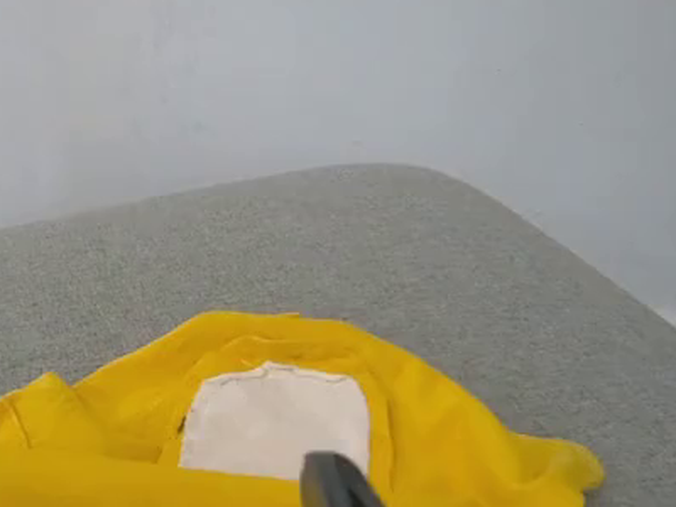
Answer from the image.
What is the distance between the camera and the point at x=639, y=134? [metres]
Approximately 0.735 metres.

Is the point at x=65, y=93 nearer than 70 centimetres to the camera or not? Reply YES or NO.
YES.

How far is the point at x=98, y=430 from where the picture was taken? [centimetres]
Approximately 26.7 centimetres.

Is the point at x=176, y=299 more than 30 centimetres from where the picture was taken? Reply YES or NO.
YES.

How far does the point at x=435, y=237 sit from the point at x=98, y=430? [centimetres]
Approximately 22.0 centimetres.

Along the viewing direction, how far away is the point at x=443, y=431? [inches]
Approximately 10.5 inches.

